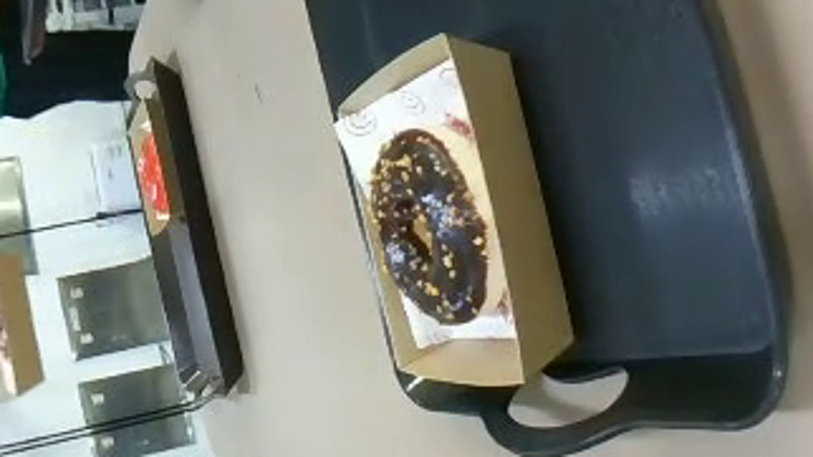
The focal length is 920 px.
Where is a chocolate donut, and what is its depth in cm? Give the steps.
Pixel: (420, 198)
Edge pixels: (400, 136), (462, 322)
Size in the image = √((462 − 400)² + (322 − 136)²) = 196 px
Physical size ≈ 9.1 cm
Distance = focal length × physical size ÷ size in the image = 920 × 9.1 ÷ 196 = 42.7 cm
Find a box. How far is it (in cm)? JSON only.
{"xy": [475, 362], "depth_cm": 40.4}
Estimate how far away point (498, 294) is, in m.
0.369
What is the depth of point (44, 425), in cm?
433.8
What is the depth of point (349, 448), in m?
0.688
